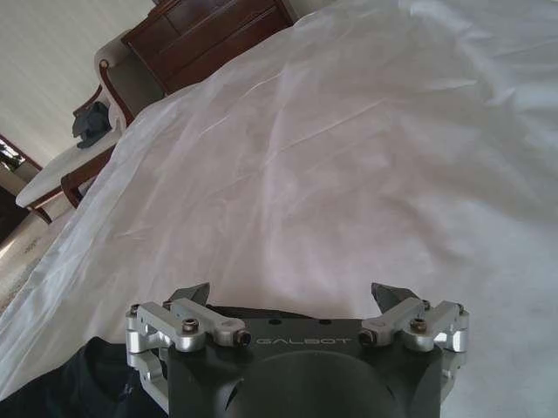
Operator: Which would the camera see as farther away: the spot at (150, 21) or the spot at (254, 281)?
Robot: spot at (150, 21)
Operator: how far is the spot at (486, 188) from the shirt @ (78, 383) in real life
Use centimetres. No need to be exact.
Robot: 47
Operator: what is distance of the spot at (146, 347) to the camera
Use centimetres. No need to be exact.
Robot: 15
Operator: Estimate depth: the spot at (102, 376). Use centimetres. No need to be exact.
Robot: 38
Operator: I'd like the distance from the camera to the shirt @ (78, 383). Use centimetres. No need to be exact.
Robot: 39
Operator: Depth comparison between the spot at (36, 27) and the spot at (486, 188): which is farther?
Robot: spot at (36, 27)
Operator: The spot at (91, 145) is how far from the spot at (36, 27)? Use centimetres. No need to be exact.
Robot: 110
